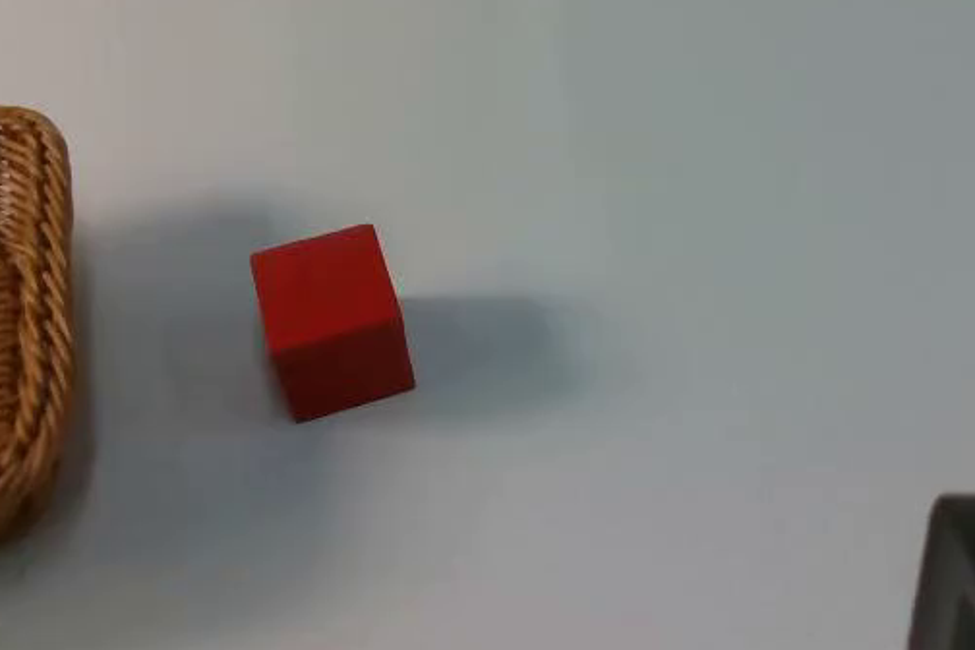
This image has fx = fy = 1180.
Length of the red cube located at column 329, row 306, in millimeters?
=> Around 67 millimeters long.
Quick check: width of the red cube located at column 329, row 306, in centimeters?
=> I'd put it at 4.8 centimeters.
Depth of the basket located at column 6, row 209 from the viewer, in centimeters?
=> Its depth is about 48.4 centimeters.
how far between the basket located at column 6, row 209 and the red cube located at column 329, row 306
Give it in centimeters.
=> Around 15.2 centimeters, point to point.
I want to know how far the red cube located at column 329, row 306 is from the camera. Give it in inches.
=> Close to 17.2 inches.
